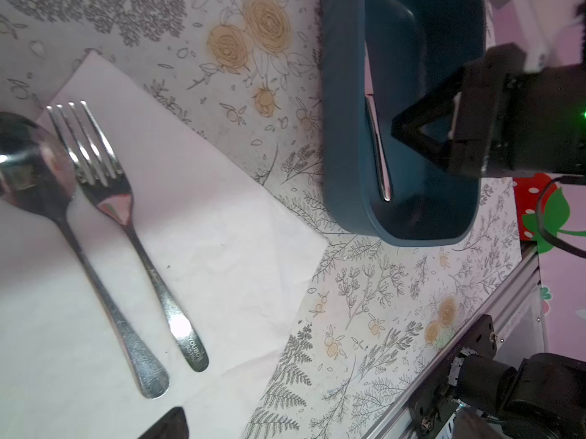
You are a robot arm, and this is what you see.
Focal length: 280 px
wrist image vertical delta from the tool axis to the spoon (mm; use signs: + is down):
-68
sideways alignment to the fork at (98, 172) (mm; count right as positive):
-128
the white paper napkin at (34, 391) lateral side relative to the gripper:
left
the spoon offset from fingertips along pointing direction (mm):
81
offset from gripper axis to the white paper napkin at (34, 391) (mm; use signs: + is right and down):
(-156, 41)
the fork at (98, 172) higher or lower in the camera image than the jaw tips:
higher
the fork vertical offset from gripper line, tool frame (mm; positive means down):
-56
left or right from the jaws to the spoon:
left
